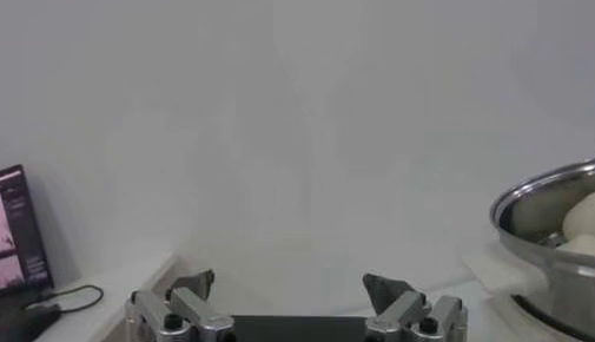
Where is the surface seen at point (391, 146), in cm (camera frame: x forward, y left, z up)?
(69.3, -16.4, 4.2)

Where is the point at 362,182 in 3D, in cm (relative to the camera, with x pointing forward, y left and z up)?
(70.3, -11.5, -2.0)

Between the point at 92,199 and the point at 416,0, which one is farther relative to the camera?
the point at 92,199

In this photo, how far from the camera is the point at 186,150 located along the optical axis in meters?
0.715

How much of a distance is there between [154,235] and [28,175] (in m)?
0.286

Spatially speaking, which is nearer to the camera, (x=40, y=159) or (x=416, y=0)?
(x=416, y=0)

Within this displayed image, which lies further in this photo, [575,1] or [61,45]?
[61,45]

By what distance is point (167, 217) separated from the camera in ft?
2.396

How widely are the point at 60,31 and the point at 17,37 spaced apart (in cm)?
9.2

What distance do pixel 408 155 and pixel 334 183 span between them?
13.8cm

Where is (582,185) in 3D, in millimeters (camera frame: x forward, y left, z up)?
(461, -327, -17)

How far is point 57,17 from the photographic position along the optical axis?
701 millimetres

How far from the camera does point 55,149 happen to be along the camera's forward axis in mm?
731

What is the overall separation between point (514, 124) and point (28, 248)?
0.920 m

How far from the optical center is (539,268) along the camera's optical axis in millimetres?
328

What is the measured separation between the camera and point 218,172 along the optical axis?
2.349ft

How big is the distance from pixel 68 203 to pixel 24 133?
0.531 feet

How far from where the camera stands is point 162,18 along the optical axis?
69.0 cm

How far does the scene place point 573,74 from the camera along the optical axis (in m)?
0.659

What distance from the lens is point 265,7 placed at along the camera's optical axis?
0.677 m

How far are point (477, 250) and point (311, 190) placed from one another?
352 mm
